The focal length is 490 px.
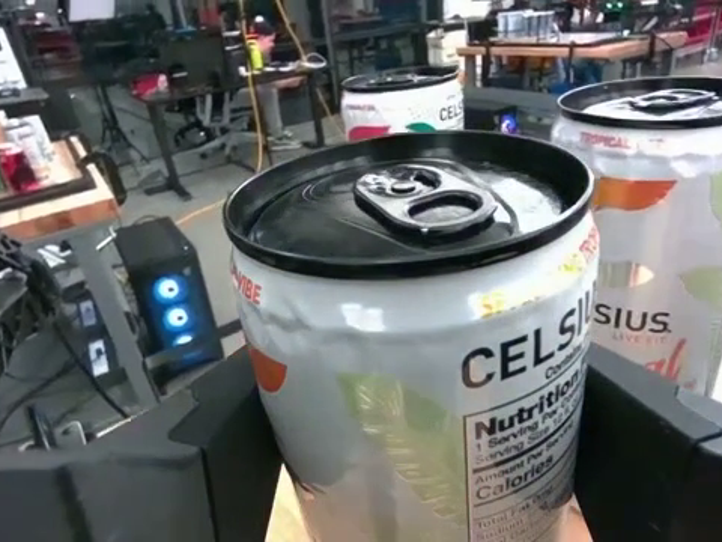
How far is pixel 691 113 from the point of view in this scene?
11.9cm

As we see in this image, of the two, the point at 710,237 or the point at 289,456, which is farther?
the point at 710,237

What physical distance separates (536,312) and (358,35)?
5.27 meters

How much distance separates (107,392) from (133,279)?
0.38 meters

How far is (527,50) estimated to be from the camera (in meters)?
2.89

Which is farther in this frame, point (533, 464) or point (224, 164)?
point (224, 164)

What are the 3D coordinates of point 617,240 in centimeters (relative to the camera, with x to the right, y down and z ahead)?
(6.9, -0.8, 12.9)

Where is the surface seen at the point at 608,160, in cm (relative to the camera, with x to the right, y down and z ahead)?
(6.4, -2.8, 12.2)

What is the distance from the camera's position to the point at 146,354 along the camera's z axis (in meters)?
1.79

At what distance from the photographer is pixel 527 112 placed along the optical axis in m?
3.21

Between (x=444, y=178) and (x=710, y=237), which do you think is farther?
(x=710, y=237)

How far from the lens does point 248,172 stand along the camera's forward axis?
4.02m

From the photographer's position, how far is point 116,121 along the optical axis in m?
3.98

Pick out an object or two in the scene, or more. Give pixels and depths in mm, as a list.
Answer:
- can (420, 325): 60 mm

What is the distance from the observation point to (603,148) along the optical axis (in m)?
0.12

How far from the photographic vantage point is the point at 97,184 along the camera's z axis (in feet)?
4.14

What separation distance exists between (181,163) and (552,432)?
4.95 metres

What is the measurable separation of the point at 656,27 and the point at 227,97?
297.0 cm
